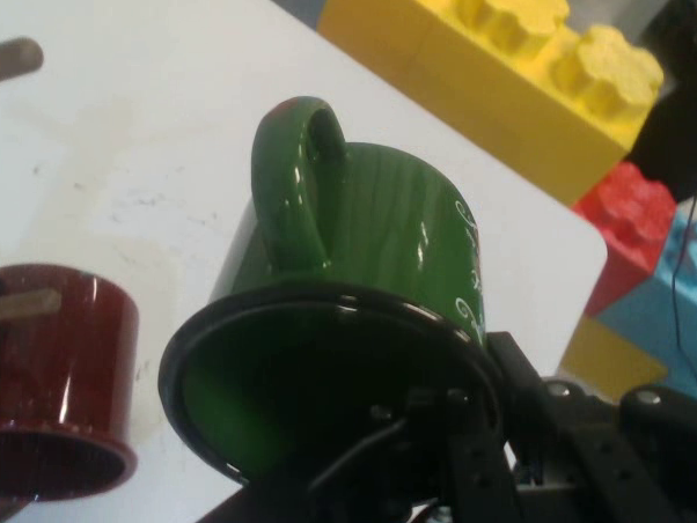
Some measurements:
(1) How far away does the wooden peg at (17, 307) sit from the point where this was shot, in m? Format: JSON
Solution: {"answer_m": 0.273}
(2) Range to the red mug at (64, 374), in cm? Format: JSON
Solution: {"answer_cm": 31.5}
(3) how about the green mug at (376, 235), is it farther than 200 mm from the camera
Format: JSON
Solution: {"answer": false}
